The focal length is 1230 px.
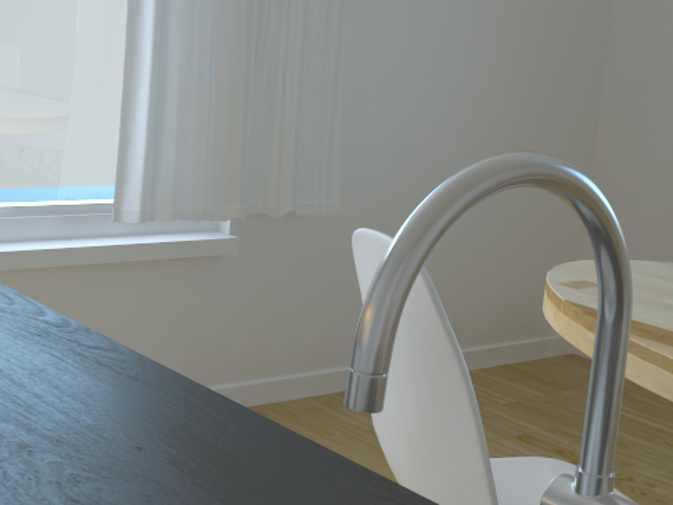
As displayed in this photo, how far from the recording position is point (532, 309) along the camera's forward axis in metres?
4.64

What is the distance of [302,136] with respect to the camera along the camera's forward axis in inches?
143

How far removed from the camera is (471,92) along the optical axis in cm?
419

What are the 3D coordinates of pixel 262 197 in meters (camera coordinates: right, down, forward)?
(-0.22, -0.16, 3.55)

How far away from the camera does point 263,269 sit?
12.3 feet

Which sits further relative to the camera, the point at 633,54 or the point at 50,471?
the point at 633,54

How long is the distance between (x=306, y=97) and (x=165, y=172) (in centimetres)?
54

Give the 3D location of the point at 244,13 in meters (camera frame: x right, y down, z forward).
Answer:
(-0.25, -0.66, 3.33)

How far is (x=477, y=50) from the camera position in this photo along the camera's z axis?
416 centimetres

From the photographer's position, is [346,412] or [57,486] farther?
[346,412]

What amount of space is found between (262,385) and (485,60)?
1.35m

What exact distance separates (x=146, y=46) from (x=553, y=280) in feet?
4.35

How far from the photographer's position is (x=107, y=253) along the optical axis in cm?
329

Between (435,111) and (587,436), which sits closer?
(587,436)

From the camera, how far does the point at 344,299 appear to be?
3987 millimetres

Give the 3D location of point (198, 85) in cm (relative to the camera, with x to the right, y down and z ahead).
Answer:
(-37, -46, 330)

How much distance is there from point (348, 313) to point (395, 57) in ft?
2.76

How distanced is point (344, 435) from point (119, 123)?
3.67ft

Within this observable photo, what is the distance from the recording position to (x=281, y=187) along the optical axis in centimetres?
357

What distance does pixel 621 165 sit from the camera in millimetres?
4626

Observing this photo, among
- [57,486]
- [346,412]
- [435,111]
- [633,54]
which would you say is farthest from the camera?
[633,54]

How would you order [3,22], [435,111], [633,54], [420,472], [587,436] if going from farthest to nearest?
[633,54] > [435,111] > [3,22] > [420,472] > [587,436]

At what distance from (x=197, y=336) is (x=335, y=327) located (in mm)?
549
